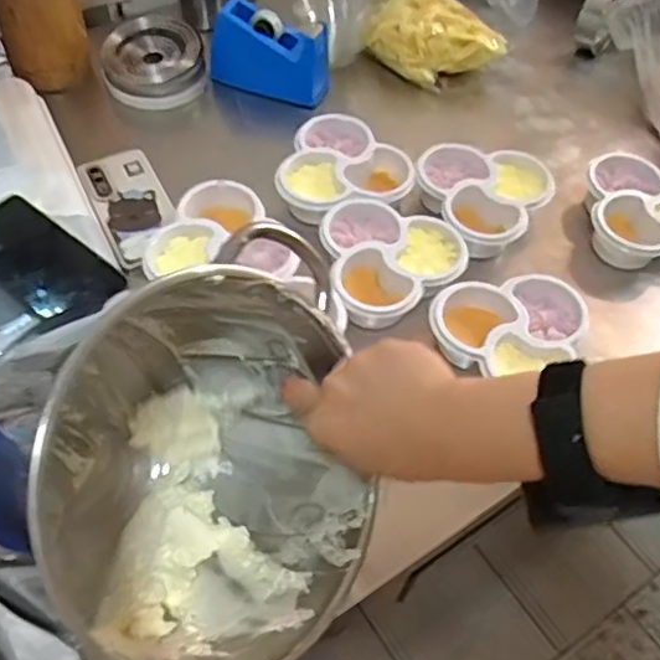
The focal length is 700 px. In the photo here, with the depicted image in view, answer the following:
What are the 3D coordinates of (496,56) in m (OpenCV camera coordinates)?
(0.205, -0.337, 0.868)

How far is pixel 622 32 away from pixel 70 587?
865 millimetres

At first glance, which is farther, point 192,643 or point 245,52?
point 245,52

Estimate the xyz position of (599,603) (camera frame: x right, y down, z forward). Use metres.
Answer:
(0.485, 0.492, 1.272)

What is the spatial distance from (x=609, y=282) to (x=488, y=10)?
47.8 centimetres

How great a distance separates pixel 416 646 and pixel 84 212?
940mm

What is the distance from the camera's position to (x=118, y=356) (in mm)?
541

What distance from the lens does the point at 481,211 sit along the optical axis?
74.3 cm

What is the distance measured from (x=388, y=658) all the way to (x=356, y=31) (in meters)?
1.000

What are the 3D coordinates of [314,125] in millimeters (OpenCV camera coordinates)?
(-17, -223, 769)

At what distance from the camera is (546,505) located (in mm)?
367

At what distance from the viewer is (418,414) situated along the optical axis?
0.383 meters

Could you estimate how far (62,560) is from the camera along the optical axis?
504mm

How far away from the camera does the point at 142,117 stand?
89.1 centimetres

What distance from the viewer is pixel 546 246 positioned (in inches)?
31.87

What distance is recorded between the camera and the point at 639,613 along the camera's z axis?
127.9 centimetres

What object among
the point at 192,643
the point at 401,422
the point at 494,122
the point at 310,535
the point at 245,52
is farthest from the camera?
the point at 494,122

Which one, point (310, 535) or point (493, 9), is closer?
point (310, 535)

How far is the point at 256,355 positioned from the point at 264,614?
7.01 inches

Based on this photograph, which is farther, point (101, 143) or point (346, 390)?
point (101, 143)

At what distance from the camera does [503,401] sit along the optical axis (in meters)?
0.355

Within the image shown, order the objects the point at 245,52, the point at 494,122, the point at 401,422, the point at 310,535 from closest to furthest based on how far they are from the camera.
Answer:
the point at 401,422 → the point at 310,535 → the point at 245,52 → the point at 494,122

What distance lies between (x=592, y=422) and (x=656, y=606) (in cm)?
116.1
